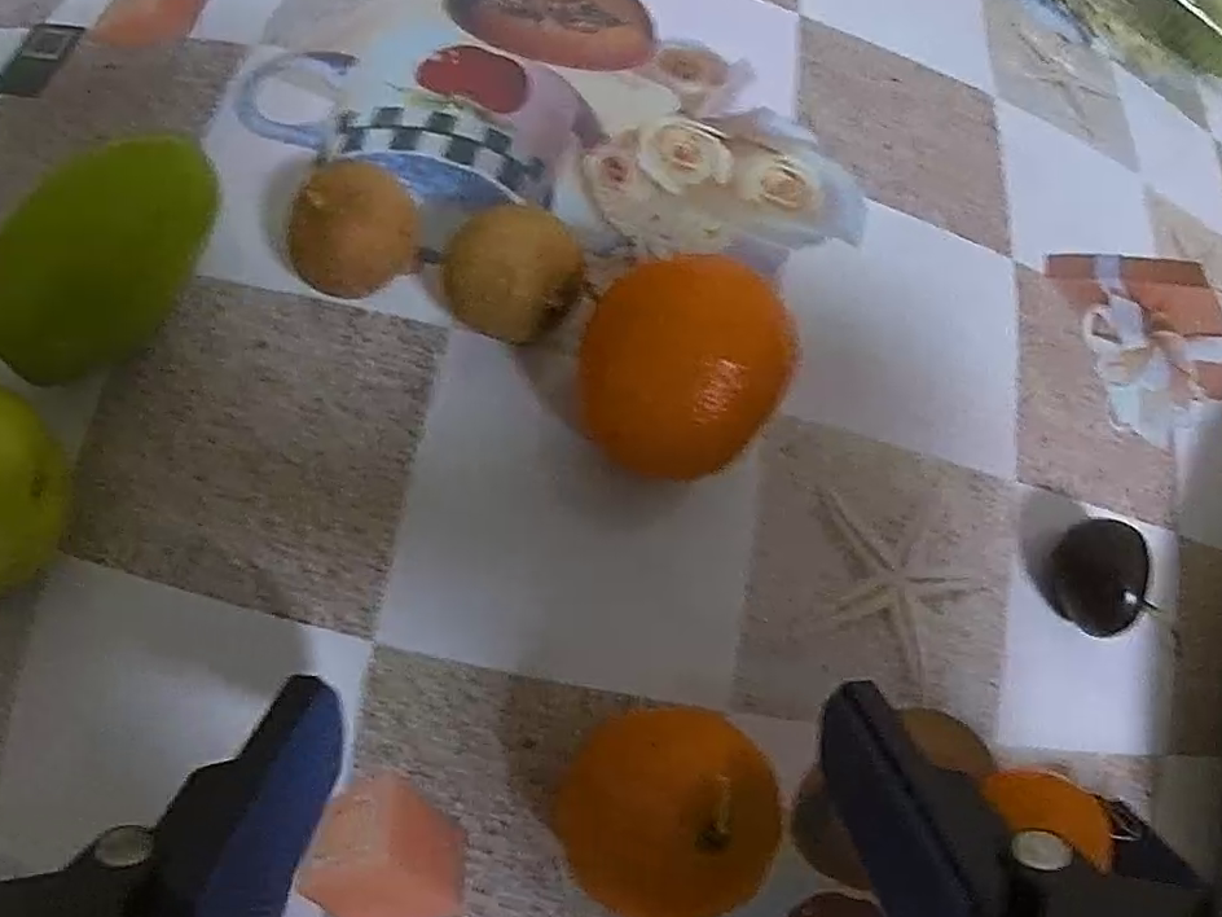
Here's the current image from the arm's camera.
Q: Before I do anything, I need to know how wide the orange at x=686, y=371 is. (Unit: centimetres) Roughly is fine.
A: approx. 3 cm
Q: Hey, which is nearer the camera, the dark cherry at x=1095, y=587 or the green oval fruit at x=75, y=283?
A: the green oval fruit
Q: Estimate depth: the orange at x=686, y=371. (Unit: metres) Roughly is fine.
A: approx. 0.12 m
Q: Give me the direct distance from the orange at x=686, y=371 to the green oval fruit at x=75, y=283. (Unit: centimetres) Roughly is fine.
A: approx. 10 cm
